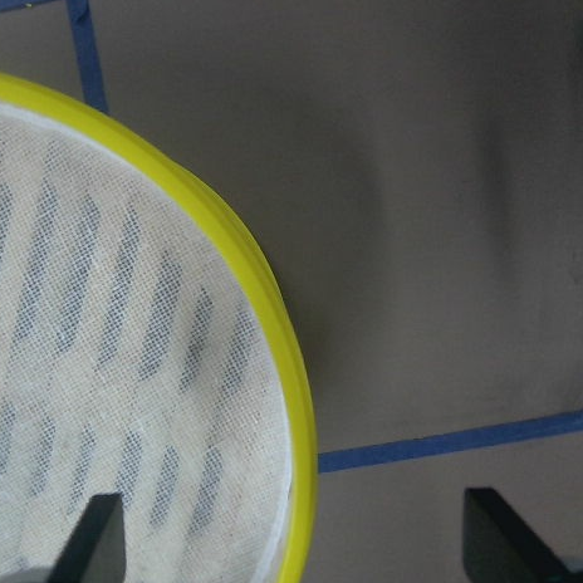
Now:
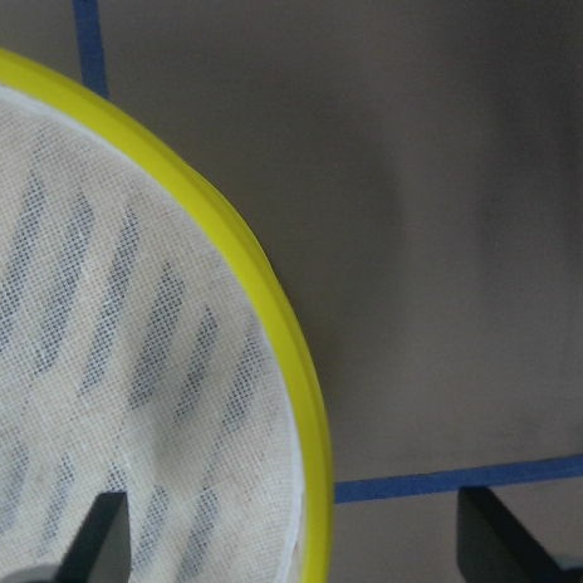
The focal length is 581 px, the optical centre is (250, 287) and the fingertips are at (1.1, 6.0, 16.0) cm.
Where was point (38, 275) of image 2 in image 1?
[55, 268]
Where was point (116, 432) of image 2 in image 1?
[129, 401]
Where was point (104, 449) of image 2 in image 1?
[120, 416]
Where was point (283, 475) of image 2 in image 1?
[277, 430]
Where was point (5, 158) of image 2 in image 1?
[21, 169]
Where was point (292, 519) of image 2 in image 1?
[287, 468]
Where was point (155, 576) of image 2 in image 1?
[171, 526]
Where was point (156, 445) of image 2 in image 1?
[165, 410]
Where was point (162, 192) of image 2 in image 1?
[157, 190]
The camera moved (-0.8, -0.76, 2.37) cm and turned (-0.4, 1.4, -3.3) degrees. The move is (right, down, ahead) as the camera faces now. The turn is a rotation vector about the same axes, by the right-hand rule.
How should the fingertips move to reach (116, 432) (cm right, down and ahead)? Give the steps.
In image 1: (129, 401)
Lens distortion: small
Without the rotation = (129, 401) rotated by (0.4, -1.4, 3.3) degrees = (108, 390)
Shift in y = 390 - 432 = -42 px
Pixels from centre = 390 - 287 = 103 px
Depth = (focal length · move down - pixels from centre · move ahead) / shift = (581 · (-0.76) - 103 · 2.37) / (-42) = (-441.56 - 244.11) / (-42) = -685.67 / (-42) = 16.3 cm
Right of the camera = (x - centre x) · depth / focal length = (116 - 250) · 16.3 / 581 = -3.8 cm
Down from the camera = (y - centre y) · depth / focal length = (432 - 287) · 16.3 / 581 = 4.1 cm
Offset = (right, down, depth) - fingertips = (-3.8, 4.1, 16.3) - (1.1, 6.0, 16.0) = (-4.9, -1.9, 0.3) cm
Between the fingers? no
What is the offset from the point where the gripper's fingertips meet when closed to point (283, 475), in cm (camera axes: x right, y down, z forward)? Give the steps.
In image 1: (277, 430)
Lens distortion: small
Without the rotation = (277, 430) rotated by (0.4, -1.4, 3.3) degrees = (255, 427)
Shift in y = 427 - 475 = -48 px
Pixels from centre = 427 - 287 = 140 px
Depth = (focal length · move down - pixels from centre · move ahead) / shift = (581 · (-0.76) - 140 · 2.37) / (-48) = (-441.56 - 331.8) / (-48) = -773.36 / (-48) = 16.1 cm
Right of the camera = (x - centre x) · depth / focal length = (283 - 250) · 16.1 / 581 = 0.9 cm
Down from the camera = (y - centre y) · depth / focal length = (475 - 287) · 16.1 / 581 = 5.2 cm
Offset = (right, down, depth) - fingertips = (0.9, 5.2, 16.1) - (1.1, 6.0, 16.0) = (-0.2, -0.8, 0.1) cm
Between the fingers? yes
